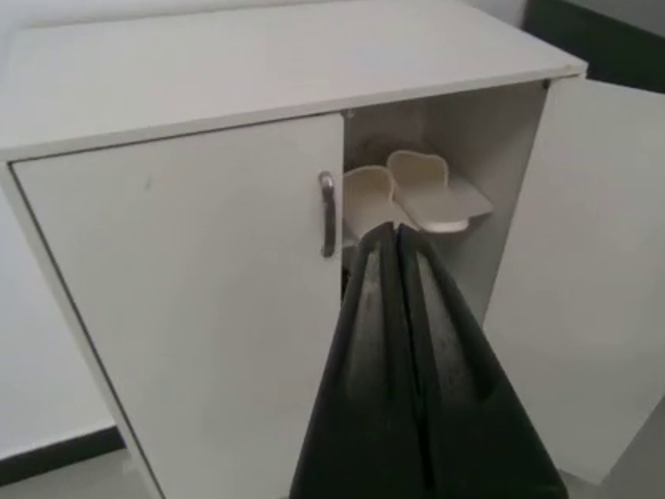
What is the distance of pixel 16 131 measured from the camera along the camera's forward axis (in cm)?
34.7

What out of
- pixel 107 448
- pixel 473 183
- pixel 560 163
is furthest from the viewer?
pixel 107 448

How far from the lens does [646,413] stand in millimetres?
652

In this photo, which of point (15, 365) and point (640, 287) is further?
point (15, 365)

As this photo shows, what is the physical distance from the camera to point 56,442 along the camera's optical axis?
2.906 ft

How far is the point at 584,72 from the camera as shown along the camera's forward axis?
0.472m

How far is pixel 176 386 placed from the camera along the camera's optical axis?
51.1cm

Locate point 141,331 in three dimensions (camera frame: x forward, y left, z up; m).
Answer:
(0.456, 0.165, -0.071)

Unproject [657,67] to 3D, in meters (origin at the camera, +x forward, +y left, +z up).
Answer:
(0.556, -0.354, 0.198)

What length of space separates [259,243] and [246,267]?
2.6 centimetres

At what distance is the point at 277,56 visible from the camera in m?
0.457

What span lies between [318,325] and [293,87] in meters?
0.241

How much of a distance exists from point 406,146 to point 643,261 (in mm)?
355

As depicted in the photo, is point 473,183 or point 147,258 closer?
point 147,258

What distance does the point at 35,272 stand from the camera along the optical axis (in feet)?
2.285

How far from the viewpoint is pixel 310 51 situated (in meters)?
0.468

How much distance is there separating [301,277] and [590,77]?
1.495ft

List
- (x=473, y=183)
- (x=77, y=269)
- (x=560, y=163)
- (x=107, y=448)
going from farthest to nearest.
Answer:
1. (x=107, y=448)
2. (x=473, y=183)
3. (x=560, y=163)
4. (x=77, y=269)

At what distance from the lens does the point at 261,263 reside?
0.459 meters

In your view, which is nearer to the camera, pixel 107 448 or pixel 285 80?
pixel 285 80

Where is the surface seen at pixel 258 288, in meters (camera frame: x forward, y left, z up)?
(0.475, 0.067, -0.036)

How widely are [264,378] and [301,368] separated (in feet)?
0.133

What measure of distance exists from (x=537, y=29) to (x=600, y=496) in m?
0.798
